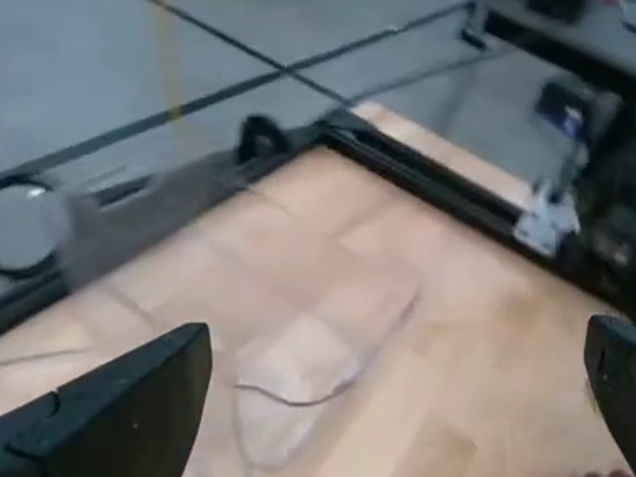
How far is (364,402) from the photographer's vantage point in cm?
45.3

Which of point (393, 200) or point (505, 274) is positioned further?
point (393, 200)

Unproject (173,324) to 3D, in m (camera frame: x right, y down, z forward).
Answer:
(-0.123, 0.074, 0.469)

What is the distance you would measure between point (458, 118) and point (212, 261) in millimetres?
2594

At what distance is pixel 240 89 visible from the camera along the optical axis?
2.587 meters

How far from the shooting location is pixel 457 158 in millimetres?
785

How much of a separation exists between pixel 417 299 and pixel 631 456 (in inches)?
18.61

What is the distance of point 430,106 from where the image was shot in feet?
9.562

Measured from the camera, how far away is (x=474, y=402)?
475mm

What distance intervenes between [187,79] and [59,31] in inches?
26.21

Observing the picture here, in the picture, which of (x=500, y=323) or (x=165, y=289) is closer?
(x=165, y=289)

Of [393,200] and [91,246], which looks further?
[393,200]

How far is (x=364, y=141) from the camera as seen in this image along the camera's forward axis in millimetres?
751

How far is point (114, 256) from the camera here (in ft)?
1.622

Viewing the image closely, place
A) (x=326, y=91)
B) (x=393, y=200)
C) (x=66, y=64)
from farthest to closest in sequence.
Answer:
(x=326, y=91), (x=66, y=64), (x=393, y=200)

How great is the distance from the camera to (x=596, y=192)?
1.982ft

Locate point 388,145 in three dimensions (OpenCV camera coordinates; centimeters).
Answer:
(9.8, -12.9, 75.1)

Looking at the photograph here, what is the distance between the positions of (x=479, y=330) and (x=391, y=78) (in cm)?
274.4

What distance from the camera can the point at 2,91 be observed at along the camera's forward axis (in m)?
2.142

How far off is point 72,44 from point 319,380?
258.4 centimetres

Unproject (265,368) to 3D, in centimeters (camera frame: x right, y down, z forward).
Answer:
(-4.3, 10.9, 45.7)

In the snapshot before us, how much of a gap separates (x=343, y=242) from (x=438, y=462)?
255 mm

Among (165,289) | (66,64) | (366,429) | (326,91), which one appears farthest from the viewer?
(326,91)
